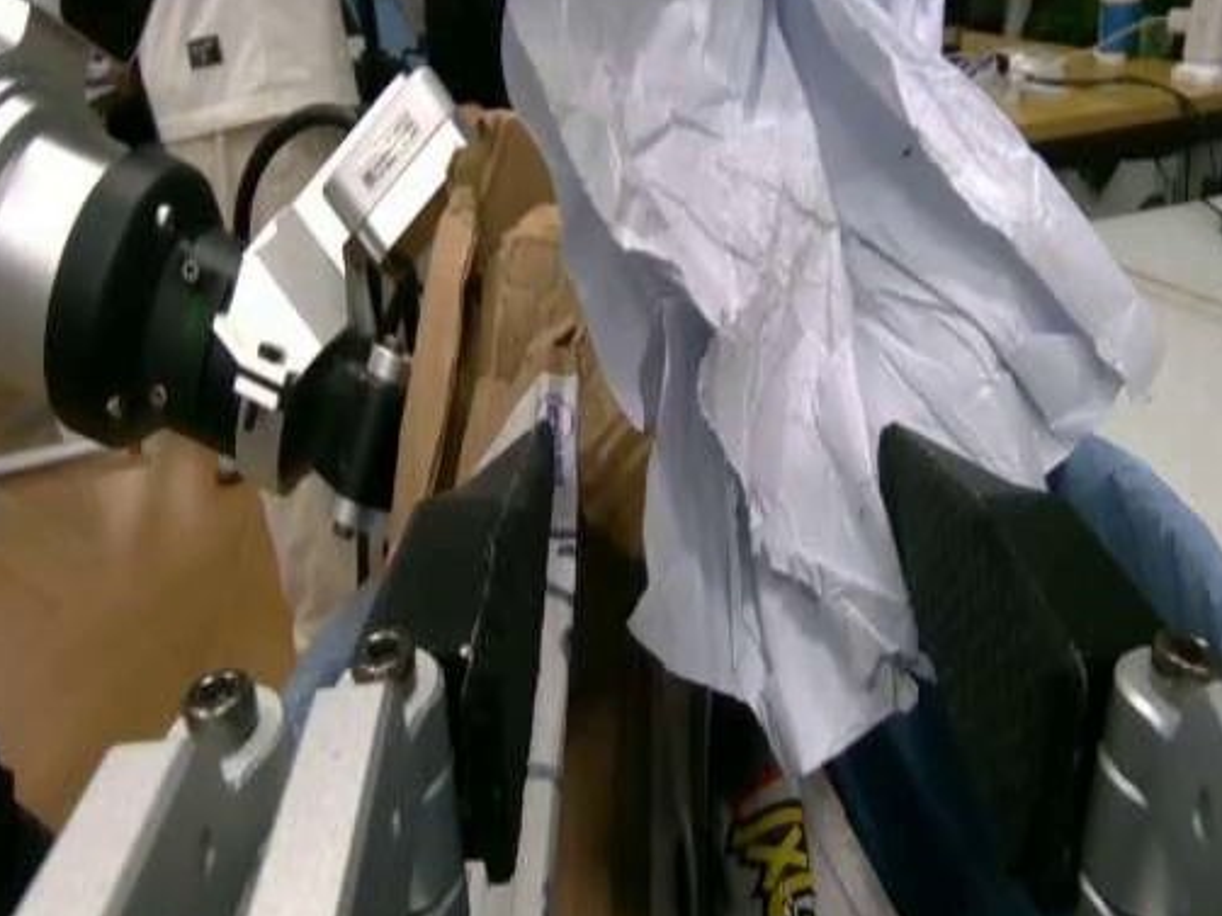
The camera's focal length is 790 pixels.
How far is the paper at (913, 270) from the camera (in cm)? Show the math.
True span ≈ 9.4 cm
Opposite edges: (598, 344), (1090, 229)
Apparent span = sqrt((1090 - 598)^2 + (344 - 229)^2) = 505 px
Distance = focal length * true span / apparent span = 790 * 9.4 / 505 = 14.7 cm
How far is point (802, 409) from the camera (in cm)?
13.6
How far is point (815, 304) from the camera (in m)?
0.140
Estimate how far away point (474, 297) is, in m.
0.198
